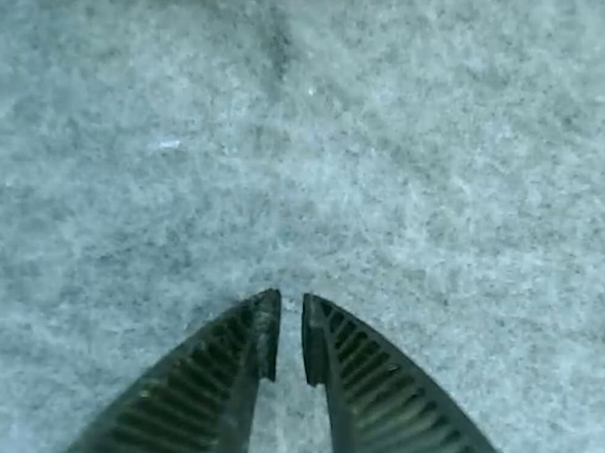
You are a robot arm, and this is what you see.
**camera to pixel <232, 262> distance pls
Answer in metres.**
0.133 m.

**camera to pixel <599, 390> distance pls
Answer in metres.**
0.136 m.

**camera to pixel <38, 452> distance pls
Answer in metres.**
0.128 m.

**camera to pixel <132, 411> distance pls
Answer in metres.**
0.089 m.

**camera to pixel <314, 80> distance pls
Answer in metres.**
0.138 m.

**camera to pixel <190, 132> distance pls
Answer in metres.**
0.136 m.

